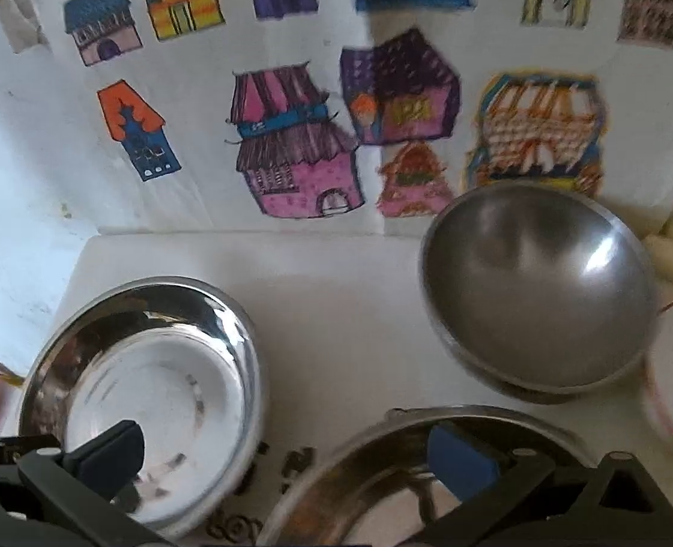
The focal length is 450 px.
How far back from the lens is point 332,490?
6.7in
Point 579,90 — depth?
7.5in
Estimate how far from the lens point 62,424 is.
9.0in
